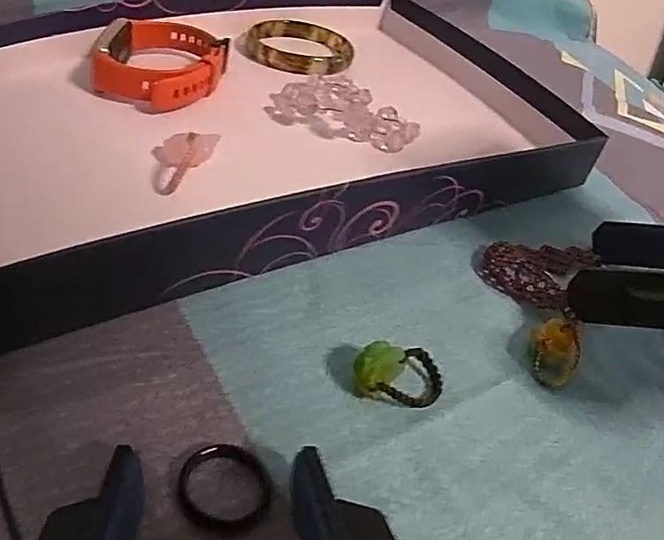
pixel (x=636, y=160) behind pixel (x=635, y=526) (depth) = 18.3 centimeters.
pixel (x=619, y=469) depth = 15.1 centimeters.
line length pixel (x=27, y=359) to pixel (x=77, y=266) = 3.2 centimeters.
